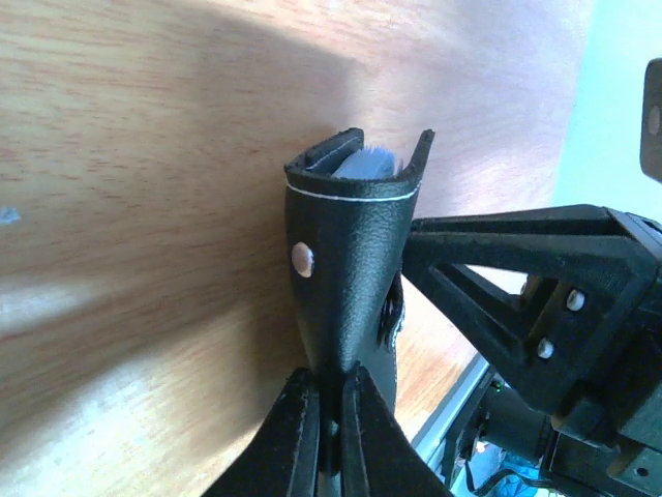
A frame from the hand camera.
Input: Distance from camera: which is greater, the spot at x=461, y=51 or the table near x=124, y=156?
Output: the spot at x=461, y=51
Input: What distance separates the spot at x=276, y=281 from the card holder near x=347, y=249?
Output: around 5.7 cm
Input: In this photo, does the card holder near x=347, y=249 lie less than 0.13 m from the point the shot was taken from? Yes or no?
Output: yes
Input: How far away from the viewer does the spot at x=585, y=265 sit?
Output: around 12.6 cm
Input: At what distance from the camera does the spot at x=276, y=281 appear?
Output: around 12.9 cm
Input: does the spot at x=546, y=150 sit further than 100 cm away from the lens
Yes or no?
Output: no
